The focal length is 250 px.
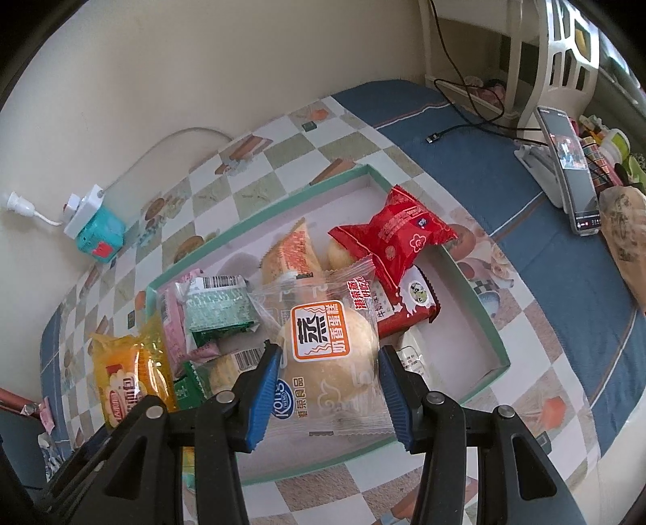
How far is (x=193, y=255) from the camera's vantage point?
24.5cm

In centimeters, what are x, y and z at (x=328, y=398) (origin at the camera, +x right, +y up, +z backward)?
(0.0, -5.3, -10.7)

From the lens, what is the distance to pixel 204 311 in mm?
190

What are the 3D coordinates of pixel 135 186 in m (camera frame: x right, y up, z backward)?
(-0.364, 0.187, -0.341)

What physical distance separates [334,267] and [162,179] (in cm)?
40.7

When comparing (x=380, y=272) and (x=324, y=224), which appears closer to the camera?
(x=380, y=272)

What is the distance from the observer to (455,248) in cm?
21.3

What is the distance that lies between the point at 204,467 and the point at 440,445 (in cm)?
6.4

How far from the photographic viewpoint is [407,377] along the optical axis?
0.09 meters

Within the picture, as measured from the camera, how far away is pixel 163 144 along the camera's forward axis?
31.4 cm

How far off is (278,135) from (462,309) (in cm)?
36.1

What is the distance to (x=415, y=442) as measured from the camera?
62 millimetres

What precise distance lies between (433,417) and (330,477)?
14.9cm

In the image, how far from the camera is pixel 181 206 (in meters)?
0.34

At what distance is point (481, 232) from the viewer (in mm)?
211

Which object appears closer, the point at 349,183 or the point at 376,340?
the point at 376,340

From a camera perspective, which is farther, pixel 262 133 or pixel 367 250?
pixel 262 133
